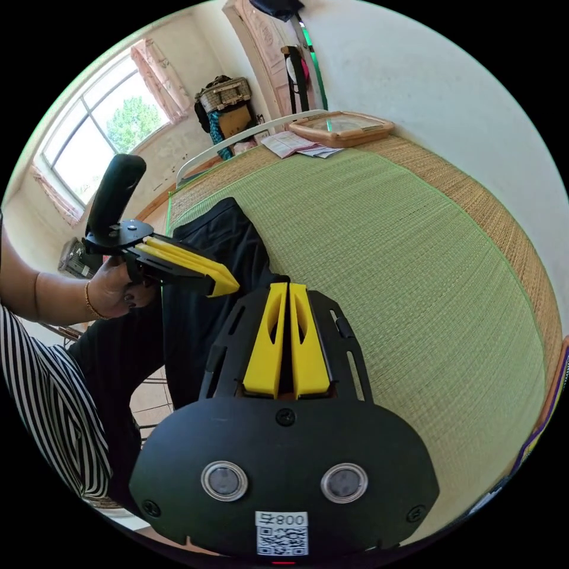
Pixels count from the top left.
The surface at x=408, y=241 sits 0.226 meters from the camera.
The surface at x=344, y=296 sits 0.221 meters from the camera.
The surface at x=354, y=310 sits 0.210 meters from the camera.
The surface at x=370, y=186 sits 0.298 meters from the camera.
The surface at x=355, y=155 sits 0.368 meters from the camera.
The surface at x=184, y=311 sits 0.245 meters from the camera.
